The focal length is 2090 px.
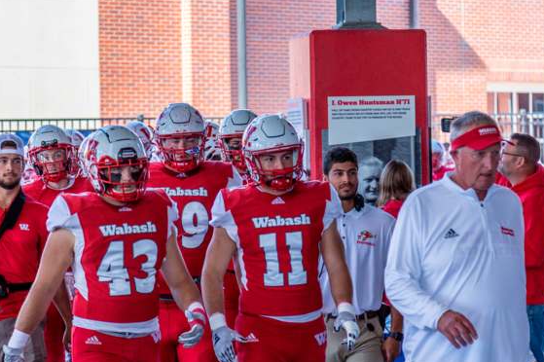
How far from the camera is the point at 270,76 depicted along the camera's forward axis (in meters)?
44.6

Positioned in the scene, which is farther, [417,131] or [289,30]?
[289,30]

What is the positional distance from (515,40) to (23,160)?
116 ft

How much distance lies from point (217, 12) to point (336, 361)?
3097 cm

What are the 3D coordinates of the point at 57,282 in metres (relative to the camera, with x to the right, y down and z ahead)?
(-1.11, 0.53, 10.85)

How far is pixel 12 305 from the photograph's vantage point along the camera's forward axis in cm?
1325

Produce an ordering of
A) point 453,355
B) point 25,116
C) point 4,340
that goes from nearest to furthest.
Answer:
point 453,355
point 4,340
point 25,116

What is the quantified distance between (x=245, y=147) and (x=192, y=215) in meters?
2.30

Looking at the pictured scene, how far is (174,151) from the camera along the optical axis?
45.6ft

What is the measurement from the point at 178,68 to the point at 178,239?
29664 mm

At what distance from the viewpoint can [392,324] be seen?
12562mm

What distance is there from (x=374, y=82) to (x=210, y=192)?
2.44m

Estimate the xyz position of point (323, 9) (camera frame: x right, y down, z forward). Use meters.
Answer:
(1.13, -3.77, 45.77)

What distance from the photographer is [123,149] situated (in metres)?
10.9

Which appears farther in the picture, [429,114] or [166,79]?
[166,79]

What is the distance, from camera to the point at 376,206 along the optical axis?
1400 cm

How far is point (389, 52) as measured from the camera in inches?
631

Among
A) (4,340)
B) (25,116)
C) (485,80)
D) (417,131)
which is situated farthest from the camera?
(485,80)

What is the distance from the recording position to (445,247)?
967cm

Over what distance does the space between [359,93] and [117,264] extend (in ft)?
18.1

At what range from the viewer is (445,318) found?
30.5ft

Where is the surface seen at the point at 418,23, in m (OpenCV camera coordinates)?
(3.32, -3.55, 47.05)
